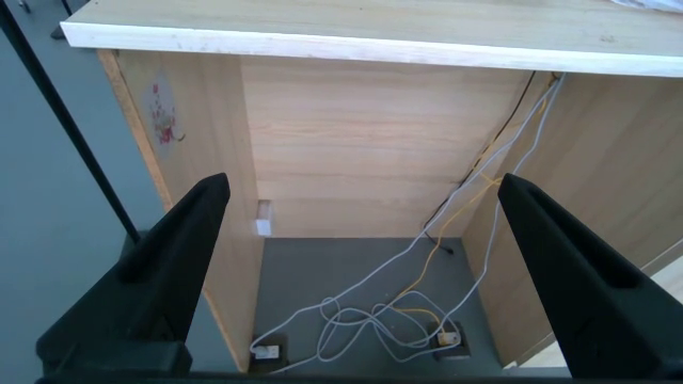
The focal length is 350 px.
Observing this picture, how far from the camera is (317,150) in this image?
1044mm

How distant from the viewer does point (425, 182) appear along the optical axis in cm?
117.3

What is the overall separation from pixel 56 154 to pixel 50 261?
455 mm

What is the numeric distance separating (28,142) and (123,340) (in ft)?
5.949

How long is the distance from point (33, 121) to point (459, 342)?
6.103ft

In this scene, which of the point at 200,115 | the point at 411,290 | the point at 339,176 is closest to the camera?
the point at 200,115

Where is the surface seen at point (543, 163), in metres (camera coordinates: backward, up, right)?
(-0.946, 0.095, 0.529)

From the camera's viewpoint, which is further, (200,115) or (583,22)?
(200,115)

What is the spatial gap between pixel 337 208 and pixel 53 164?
109.2 cm

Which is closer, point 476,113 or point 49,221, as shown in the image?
point 476,113

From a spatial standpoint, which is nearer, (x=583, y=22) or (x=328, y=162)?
(x=583, y=22)

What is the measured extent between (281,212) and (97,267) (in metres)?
0.621

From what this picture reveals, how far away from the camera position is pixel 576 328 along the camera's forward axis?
3.67 inches

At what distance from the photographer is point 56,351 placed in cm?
6.7

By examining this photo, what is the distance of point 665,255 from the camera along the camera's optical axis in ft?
2.138

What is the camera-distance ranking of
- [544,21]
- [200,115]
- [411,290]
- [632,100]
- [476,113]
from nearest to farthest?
1. [544,21]
2. [200,115]
3. [632,100]
4. [476,113]
5. [411,290]

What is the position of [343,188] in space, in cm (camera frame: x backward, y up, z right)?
(-116.9, 3.7, 0.3)

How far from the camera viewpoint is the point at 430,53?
25.4 cm

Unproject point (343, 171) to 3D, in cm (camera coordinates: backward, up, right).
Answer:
(-111.2, 8.8, 0.3)

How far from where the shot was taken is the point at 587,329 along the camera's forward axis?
0.292 ft

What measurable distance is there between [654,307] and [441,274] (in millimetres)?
1280

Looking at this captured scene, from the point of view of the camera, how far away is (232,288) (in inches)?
31.45

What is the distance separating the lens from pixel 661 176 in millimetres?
657
